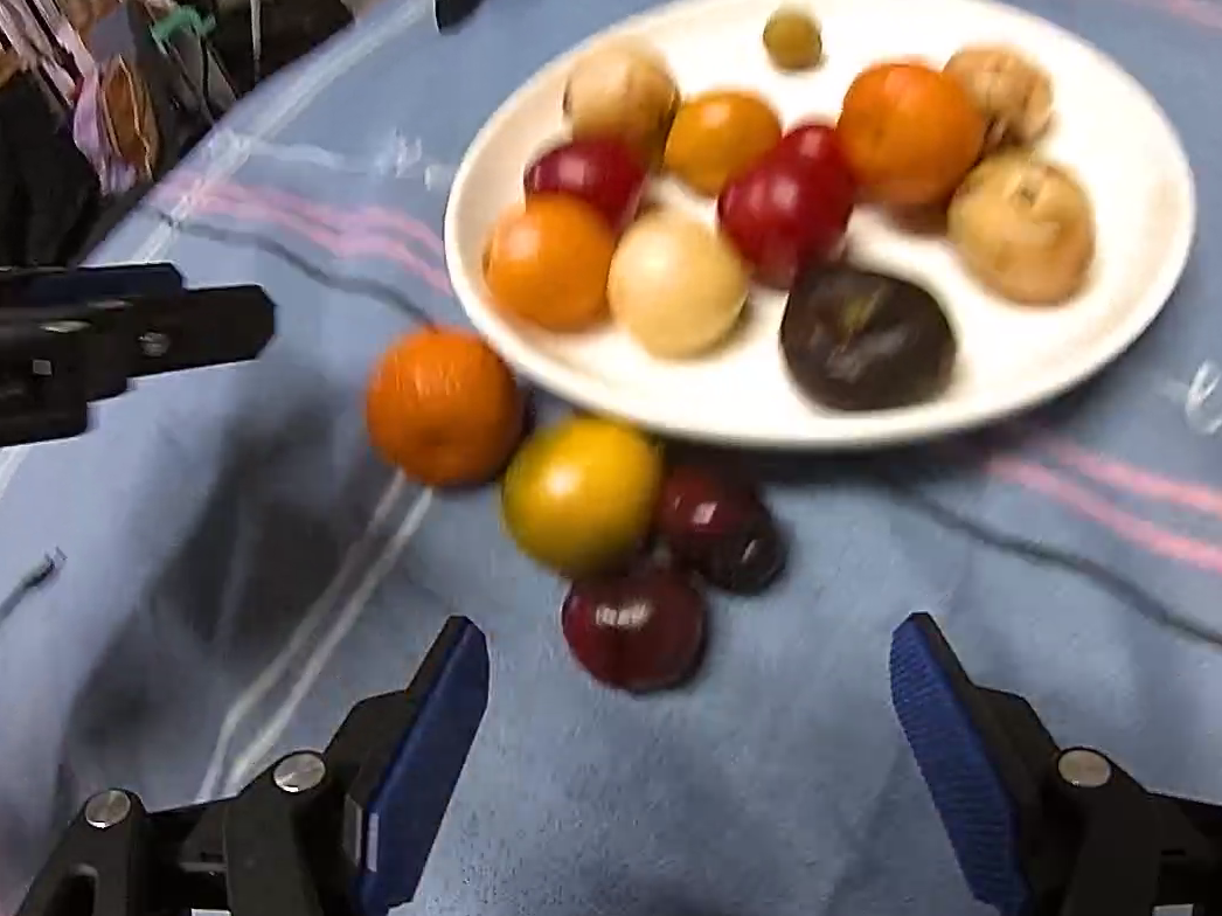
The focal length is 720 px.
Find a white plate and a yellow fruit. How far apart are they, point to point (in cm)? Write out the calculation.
White plate: at (1143, 241), depth ~ 17.9 cm
Yellow fruit: at (580, 491), depth ~ 16.4 cm
Gap across the image ~ 17.6 cm
Depth gap = 17.9 - 16.4 = 1.5 cm
Straight-line distance = sqrt(gap across the image**2 + depth gap**2) = sqrt(17.6**2 + 1.5**2) = 17.7 cm
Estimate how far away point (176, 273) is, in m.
0.18
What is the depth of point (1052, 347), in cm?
17.8
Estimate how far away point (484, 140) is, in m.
0.25
